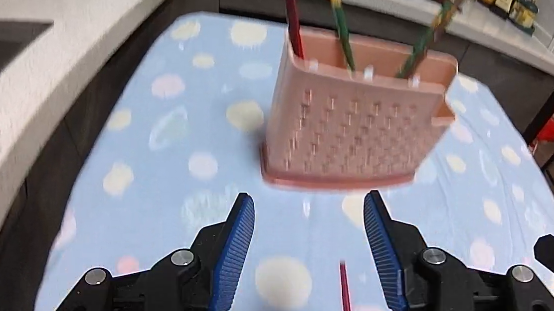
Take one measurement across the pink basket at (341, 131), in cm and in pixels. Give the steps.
Actual span ≈ 15.8 cm
Edges: (348, 189), (374, 39)
Apparent span = √((374 − 348)² + (189 − 39)²) = 152 px
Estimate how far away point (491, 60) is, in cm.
84.0
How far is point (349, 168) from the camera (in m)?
0.30
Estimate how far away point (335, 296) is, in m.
0.23
